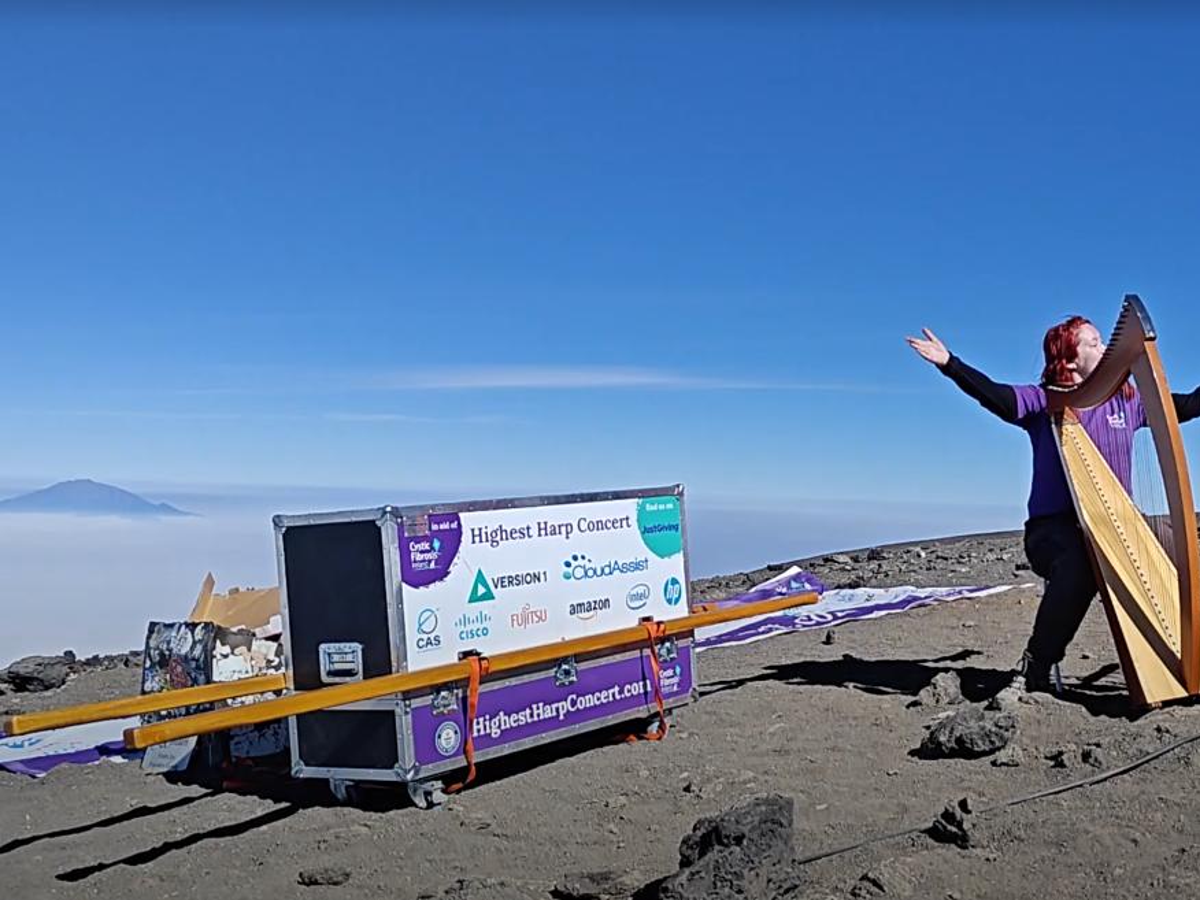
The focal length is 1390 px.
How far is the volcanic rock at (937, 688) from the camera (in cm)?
813.3
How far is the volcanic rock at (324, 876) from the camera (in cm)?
576.2
